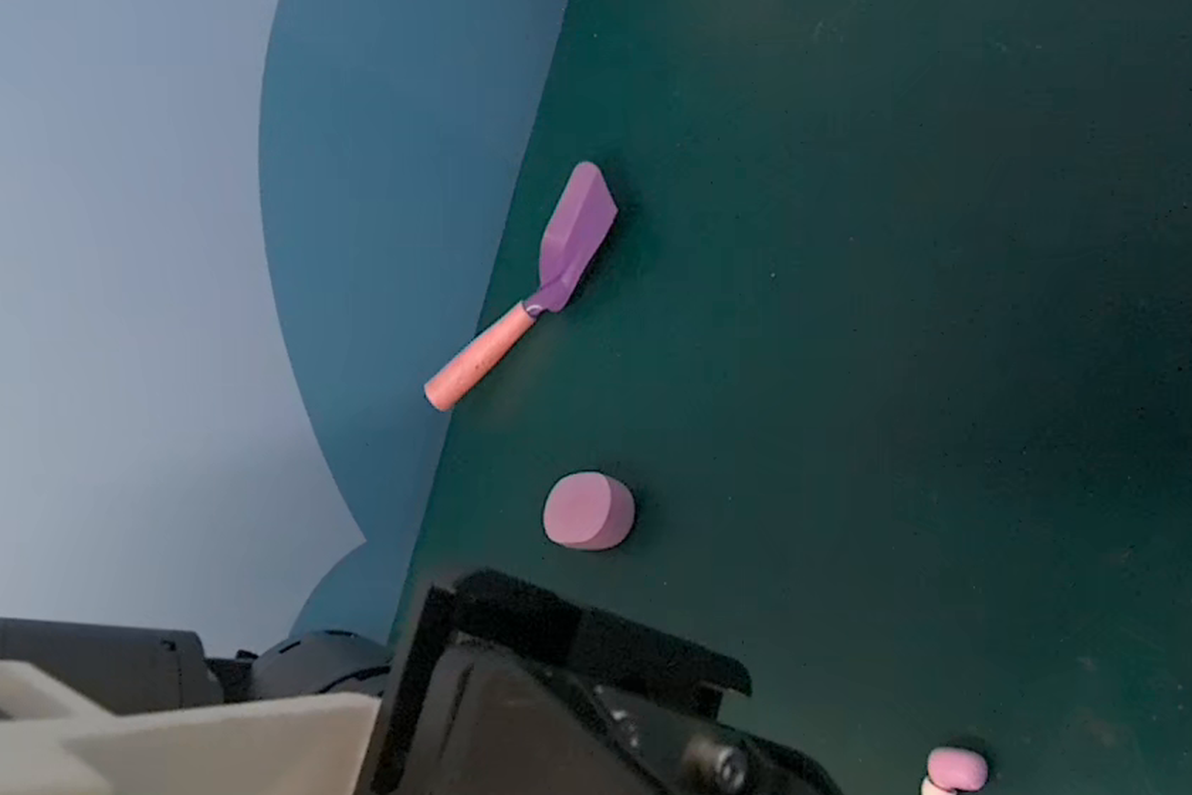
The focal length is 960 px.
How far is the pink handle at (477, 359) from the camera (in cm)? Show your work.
Real span: about 10.1 cm
Endpoints: (431, 402), (533, 307)
Span in the image = sqrt((533 - 431)^2 + (402 - 307)^2) = 139 px
Depth = focal length * real span / span in the image = 960 * 10.1 / 139 = 69.8 cm
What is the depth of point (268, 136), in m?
0.698
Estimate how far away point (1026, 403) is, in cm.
39.2
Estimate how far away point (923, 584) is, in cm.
41.0
